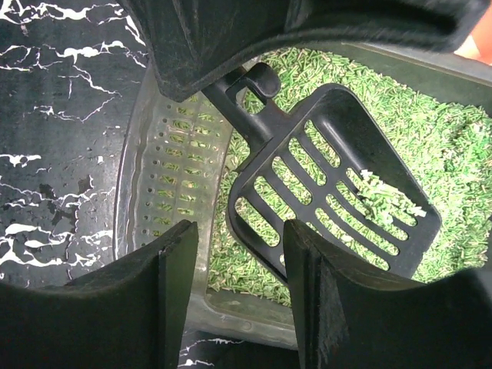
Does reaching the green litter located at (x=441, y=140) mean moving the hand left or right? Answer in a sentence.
To center on the green litter located at (x=441, y=140), the arm must translate right.
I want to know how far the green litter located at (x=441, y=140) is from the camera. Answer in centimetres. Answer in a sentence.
From the lens, the green litter located at (x=441, y=140) is about 29.9 cm away.
